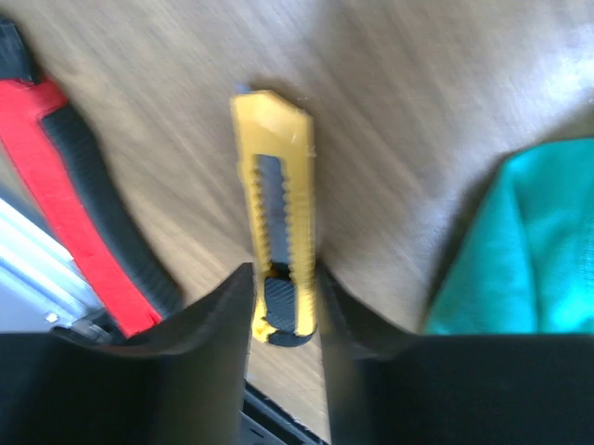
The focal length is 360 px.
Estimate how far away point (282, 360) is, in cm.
21.3
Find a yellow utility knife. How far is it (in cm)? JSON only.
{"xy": [273, 129], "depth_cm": 10.6}
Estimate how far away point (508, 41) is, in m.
0.08
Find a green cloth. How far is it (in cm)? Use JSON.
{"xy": [521, 277], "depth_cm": 9.7}
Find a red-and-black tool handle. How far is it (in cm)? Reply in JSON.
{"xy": [52, 148], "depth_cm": 12.5}
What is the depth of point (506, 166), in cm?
9.9
